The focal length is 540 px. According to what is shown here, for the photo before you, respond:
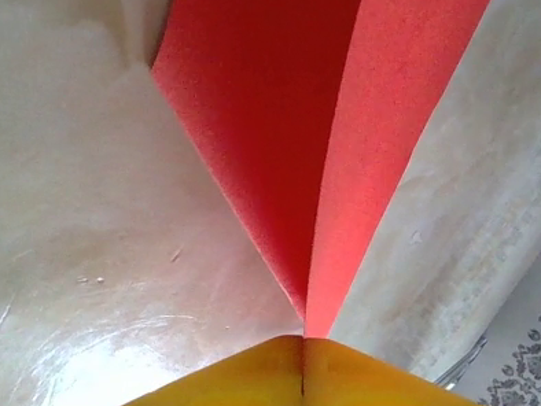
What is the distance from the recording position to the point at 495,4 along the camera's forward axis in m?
0.145

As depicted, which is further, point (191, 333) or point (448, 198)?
point (448, 198)

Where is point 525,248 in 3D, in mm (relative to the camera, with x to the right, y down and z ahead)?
(232, 42, 483)

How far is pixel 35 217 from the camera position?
0.262ft

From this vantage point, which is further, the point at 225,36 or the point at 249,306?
the point at 249,306

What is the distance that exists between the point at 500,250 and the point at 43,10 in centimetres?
38.6

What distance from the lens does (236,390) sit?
0.073m

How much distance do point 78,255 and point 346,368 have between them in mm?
47

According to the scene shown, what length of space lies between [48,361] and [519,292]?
2.198 ft

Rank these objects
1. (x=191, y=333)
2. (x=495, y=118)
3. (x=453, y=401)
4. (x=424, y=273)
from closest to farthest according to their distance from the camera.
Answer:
(x=453, y=401) < (x=191, y=333) < (x=495, y=118) < (x=424, y=273)

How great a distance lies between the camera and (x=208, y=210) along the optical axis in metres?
0.109

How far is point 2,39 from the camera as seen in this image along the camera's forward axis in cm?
6.1

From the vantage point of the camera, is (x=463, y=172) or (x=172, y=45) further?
(x=463, y=172)

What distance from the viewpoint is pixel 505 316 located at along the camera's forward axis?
67.8 centimetres

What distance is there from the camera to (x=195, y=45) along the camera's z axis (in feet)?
0.237

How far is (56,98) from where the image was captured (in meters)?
0.071

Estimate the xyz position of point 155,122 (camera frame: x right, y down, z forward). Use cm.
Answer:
(-1.8, -1.3, 8.5)

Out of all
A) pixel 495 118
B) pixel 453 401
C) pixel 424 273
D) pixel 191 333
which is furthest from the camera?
pixel 424 273

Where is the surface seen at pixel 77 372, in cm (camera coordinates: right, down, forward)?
(-3.8, 3.3, 11.0)

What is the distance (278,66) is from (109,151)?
1.16 inches

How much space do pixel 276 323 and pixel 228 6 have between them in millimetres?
116

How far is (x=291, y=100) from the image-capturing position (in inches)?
2.86

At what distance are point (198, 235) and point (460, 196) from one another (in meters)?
0.155
